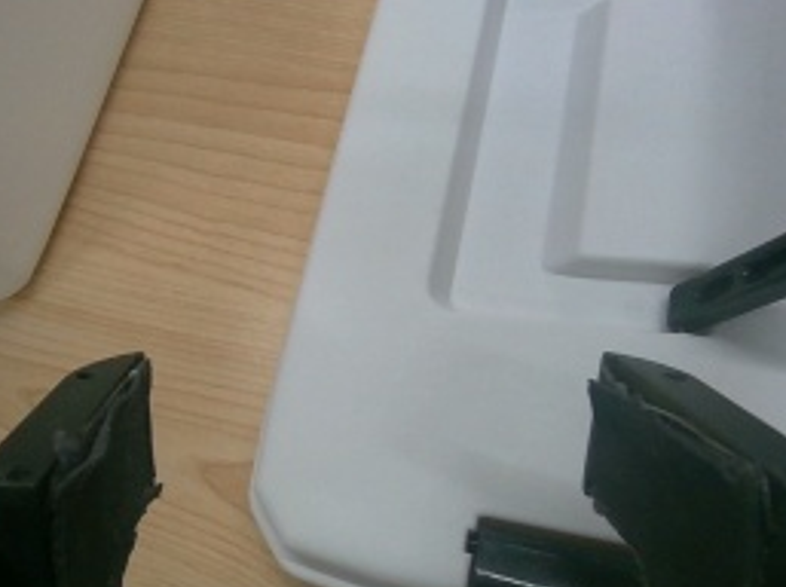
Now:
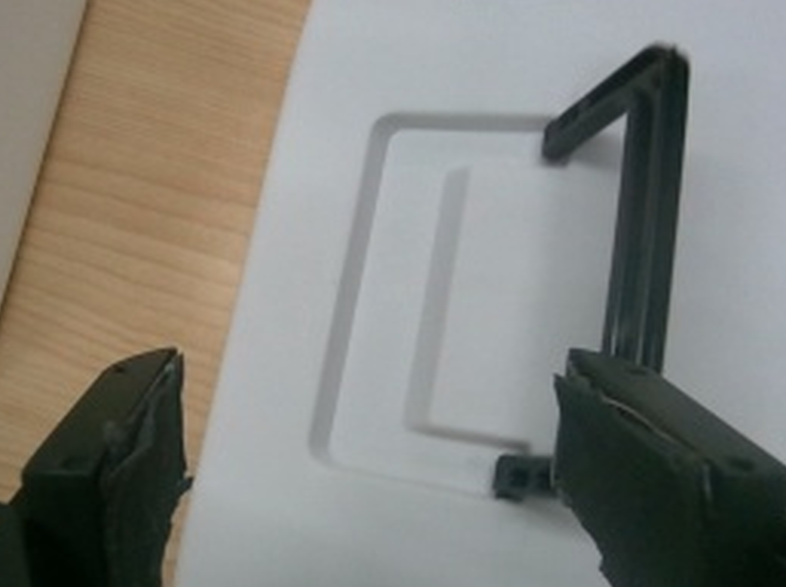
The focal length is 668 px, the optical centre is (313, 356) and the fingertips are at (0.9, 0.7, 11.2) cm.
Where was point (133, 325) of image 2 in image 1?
[208, 217]
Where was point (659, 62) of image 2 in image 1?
out of view
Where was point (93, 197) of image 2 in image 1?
[169, 98]
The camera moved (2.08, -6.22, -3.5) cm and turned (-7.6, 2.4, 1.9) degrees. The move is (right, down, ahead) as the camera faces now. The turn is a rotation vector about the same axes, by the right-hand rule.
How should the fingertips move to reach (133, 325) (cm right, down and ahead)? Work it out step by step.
Match in image 1: (208, 217)
Lens distortion: small
With the camera's turn undone = (208, 217) rotated by (7.6, -2.4, -1.9) degrees = (168, 124)
Disparity in y = 124 - 325 = -201 px
Pixels from centre = 124 - 356 = -232 px
Depth = (focal length * move down - pixels from centre * move ahead) / disparity = (668 * (-6.22) - (-232) * (-3.5)) / (-201) = (-4154.96 - 812) / (-201) = -4966.96 / (-201) = 24.7 cm
Right of the camera = (x - centre x) * depth / focal length = (133 - 313) * 24.7 / 668 = -6.7 cm
Down from the camera = (y - centre y) * depth / focal length = (325 - 356) * 24.7 / 668 = -1.1 cm
From the fingertips = (right, down, depth) - fingertips = (-6.7, -1.1, 24.7) - (0.9, 0.7, 11.2) = (-7.6, -1.8, 13.5) cm
Between the fingers? no
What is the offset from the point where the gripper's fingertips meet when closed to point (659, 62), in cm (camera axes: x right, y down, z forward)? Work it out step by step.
Match in image 1: out of view, so can't triangulate
Depth ≈ 14.6 cm
Right of the camera = (x - centre x) * depth / focal length = (659 - 313) * 14.6 / 668 = 7.6 cm
Down from the camera = (y - centre y) * depth / focal length = (62 - 356) * 14.6 / 668 = -6.4 cm
From the fingertips = (right, down, depth) - fingertips = (7.6, -6.4, 14.6) - (0.9, 0.7, 11.2) = (6.7, -7.1, 3.4) cm
Between the fingers? no
